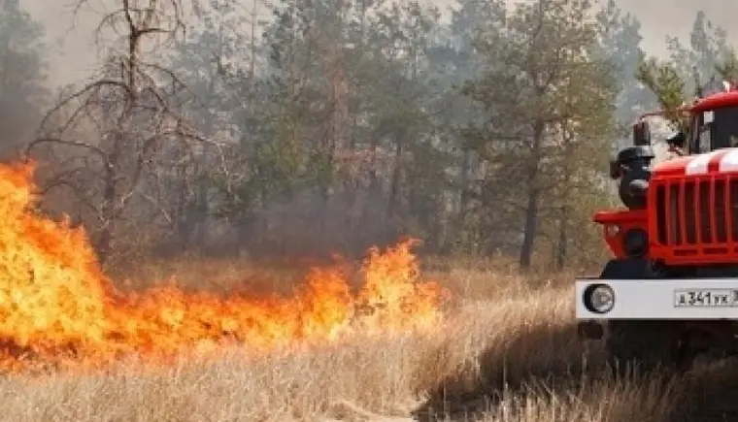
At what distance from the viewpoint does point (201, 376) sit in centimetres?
632

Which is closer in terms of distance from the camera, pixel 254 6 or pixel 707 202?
pixel 707 202

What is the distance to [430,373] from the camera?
7.84 meters

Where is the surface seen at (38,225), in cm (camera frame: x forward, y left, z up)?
(1095, 413, -18)

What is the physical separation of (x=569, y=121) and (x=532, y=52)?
2952 mm

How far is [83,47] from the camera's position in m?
16.4

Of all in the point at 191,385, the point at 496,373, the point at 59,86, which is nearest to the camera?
the point at 191,385

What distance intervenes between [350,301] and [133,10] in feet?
17.8

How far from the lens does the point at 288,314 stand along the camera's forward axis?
1259cm

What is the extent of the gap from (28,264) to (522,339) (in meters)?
5.68

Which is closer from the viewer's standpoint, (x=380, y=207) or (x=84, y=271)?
(x=84, y=271)

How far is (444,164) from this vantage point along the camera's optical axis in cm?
3891

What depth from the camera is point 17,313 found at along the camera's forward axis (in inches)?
380

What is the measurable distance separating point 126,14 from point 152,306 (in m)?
4.37

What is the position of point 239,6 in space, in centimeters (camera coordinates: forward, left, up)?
(1560, 231, 365)

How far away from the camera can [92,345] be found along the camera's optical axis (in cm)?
974

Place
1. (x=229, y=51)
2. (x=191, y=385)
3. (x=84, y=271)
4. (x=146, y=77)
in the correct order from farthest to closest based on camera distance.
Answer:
1. (x=229, y=51)
2. (x=146, y=77)
3. (x=84, y=271)
4. (x=191, y=385)

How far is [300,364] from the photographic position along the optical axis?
728cm

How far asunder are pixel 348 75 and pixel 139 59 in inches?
1135

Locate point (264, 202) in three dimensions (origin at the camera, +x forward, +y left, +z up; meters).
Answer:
(31.52, 3.75, 0.31)

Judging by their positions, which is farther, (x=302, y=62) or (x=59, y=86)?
(x=302, y=62)

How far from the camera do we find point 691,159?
657cm

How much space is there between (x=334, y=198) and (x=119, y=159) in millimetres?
22598
